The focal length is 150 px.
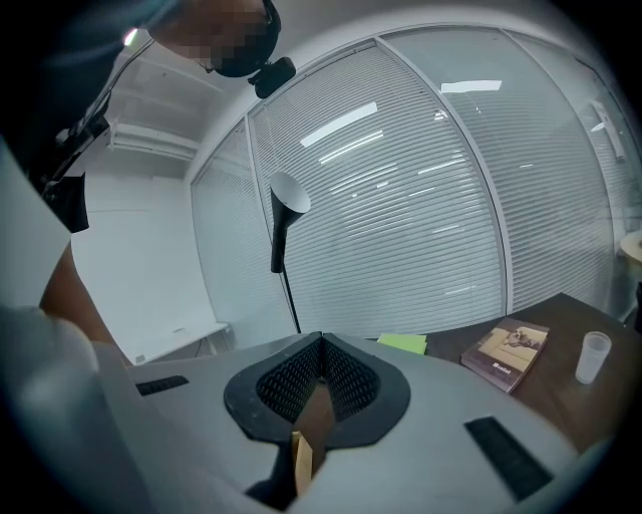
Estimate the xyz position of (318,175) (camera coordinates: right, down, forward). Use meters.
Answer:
(-0.020, -0.412, 0.693)

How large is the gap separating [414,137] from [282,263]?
0.74 metres

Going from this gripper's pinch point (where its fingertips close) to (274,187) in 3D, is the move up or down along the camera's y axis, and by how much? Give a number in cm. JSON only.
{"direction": "up", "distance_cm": 24.4}

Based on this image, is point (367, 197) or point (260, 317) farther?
point (260, 317)

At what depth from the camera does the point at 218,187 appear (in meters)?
1.07

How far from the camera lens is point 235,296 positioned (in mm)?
1093

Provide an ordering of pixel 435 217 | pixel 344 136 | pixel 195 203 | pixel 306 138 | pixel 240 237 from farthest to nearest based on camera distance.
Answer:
pixel 195 203 > pixel 240 237 > pixel 306 138 > pixel 344 136 > pixel 435 217

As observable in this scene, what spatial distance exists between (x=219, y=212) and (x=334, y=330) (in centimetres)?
123.4

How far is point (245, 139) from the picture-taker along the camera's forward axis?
2.934 feet

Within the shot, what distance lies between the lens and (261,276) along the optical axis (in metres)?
0.93

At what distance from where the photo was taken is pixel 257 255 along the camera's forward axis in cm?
92.4

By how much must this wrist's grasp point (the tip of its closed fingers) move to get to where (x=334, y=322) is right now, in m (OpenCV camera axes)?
(0.069, 0.276, 0.641)

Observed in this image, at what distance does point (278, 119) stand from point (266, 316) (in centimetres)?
130.5

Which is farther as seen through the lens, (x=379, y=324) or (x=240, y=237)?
(x=240, y=237)

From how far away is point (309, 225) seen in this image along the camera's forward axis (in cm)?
74.6

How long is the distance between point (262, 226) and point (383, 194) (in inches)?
27.22

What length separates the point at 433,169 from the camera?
0.47 m

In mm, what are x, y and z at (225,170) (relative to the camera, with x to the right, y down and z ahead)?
(-798, -728, 1018)

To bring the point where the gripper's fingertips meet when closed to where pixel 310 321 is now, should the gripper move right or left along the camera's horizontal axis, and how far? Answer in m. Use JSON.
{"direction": "left", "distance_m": 0.060}

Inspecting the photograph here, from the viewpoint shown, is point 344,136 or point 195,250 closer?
point 344,136

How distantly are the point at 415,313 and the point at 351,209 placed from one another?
1.757ft

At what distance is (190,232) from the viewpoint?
4.333ft

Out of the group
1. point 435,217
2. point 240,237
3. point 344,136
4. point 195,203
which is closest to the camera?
point 435,217

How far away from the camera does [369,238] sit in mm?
630

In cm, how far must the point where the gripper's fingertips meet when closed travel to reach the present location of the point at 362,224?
59.4

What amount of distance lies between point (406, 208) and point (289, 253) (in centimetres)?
60.8

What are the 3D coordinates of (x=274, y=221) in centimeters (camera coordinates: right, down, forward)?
(-14.8, -11.5, 44.7)
